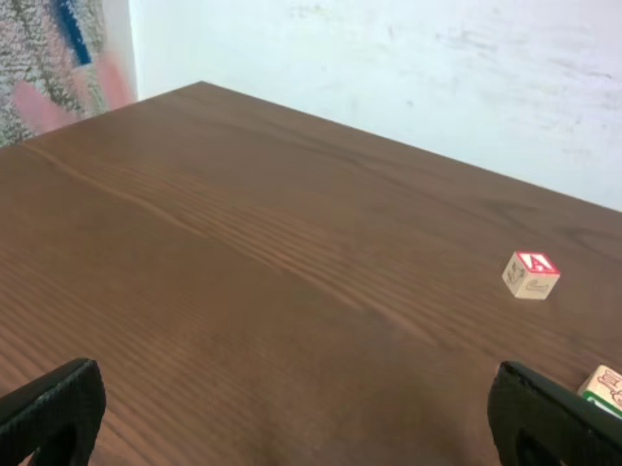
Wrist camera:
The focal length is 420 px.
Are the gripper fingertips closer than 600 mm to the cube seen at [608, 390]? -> Yep.
